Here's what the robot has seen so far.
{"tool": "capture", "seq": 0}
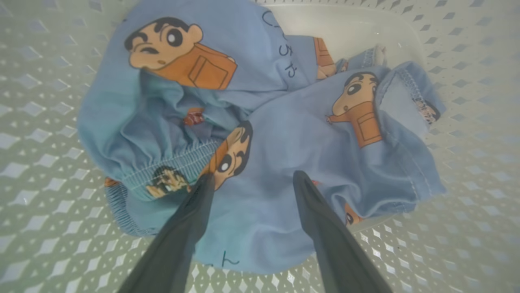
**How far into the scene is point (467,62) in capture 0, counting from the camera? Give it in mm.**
114 millimeters.

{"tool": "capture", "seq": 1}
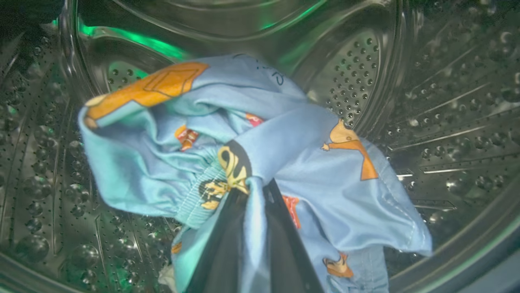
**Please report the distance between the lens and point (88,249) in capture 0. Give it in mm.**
110 millimeters or so.

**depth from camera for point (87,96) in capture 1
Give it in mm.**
233 millimeters or so.

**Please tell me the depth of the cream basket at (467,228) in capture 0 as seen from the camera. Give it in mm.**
Maybe 122 millimeters.

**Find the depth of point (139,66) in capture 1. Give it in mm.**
Roughly 248 millimeters from the viewpoint.

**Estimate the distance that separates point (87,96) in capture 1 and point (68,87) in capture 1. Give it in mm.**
I get 20 millimeters.

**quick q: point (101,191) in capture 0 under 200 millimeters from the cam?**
Yes.

